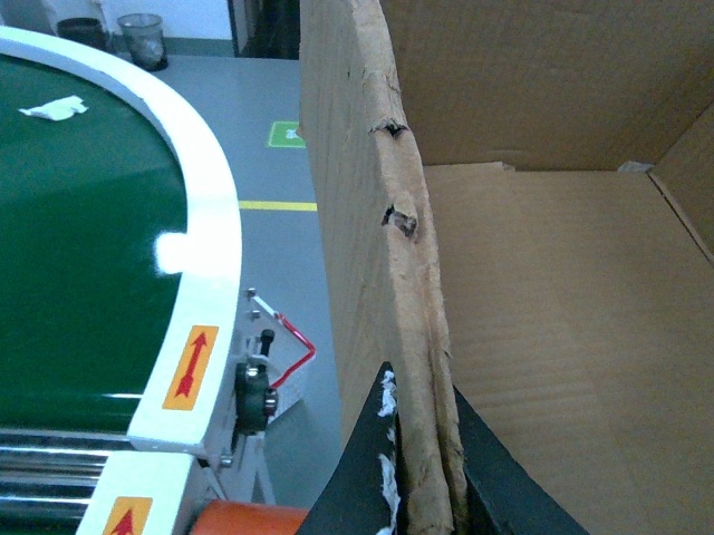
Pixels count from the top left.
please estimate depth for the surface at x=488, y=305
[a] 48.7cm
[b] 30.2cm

[b] 30.2cm

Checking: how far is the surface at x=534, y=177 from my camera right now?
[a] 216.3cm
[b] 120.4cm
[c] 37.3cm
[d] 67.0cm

[c] 37.3cm

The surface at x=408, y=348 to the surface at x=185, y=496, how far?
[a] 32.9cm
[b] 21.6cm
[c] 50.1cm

[a] 32.9cm

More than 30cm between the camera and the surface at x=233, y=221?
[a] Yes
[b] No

[a] Yes

